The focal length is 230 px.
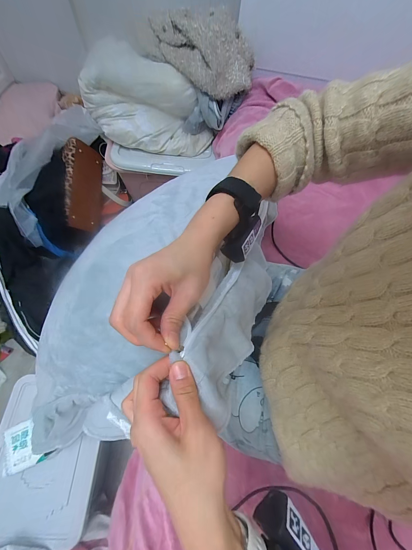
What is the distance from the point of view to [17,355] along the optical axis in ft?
2.90

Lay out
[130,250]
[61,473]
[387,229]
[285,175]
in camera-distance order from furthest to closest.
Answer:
[61,473]
[130,250]
[285,175]
[387,229]

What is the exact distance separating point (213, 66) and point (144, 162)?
0.37m

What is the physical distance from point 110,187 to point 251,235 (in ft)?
3.09

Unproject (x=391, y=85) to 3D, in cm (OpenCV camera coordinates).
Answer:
(17.5, -17.8, 21.5)

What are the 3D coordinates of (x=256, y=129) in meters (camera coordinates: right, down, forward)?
(0.060, -0.173, 0.272)

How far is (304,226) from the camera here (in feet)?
2.09

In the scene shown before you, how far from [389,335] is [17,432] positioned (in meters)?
0.83

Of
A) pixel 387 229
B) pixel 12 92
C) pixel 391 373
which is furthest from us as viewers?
pixel 12 92

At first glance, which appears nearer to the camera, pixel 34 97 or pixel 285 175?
pixel 285 175

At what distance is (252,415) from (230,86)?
0.95 meters

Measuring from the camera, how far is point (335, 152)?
26.7 centimetres

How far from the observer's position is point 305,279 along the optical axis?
36.5cm

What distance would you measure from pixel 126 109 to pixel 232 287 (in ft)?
2.75

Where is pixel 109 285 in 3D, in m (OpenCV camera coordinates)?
(-0.124, 0.014, 0.293)

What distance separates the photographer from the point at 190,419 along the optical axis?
178 mm

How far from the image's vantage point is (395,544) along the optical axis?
39.1 centimetres

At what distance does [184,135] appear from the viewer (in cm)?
86.9

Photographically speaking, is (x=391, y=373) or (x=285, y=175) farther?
(x=285, y=175)

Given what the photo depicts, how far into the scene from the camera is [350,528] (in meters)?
0.39

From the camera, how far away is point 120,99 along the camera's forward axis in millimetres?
796

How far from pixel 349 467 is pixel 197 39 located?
42.15 inches

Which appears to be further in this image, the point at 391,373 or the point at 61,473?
the point at 61,473
